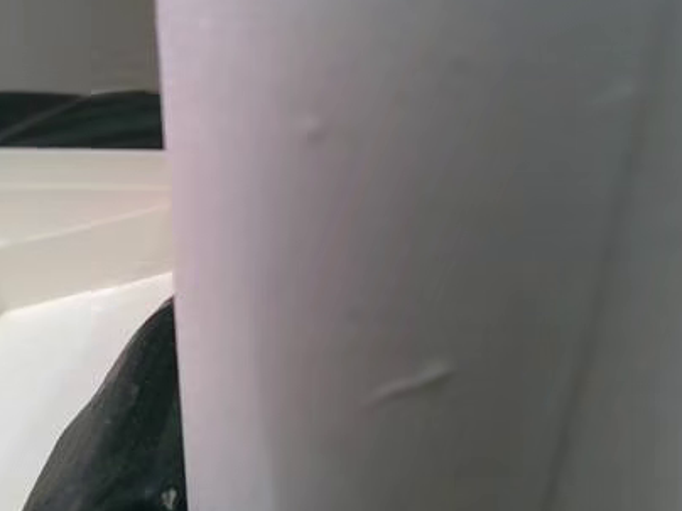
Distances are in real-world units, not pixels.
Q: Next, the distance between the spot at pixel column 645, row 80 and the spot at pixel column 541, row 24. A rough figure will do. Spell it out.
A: Nine millimetres.
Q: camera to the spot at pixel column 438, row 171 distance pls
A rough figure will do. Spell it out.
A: Forty-nine millimetres.
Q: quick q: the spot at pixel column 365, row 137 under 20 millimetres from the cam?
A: No.
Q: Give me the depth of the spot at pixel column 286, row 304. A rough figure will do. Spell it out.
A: Fifty-six millimetres.
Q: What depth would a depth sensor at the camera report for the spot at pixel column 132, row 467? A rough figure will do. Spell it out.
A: Sixty-one millimetres.
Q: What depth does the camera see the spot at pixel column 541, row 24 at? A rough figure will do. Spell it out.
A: Forty-five millimetres.
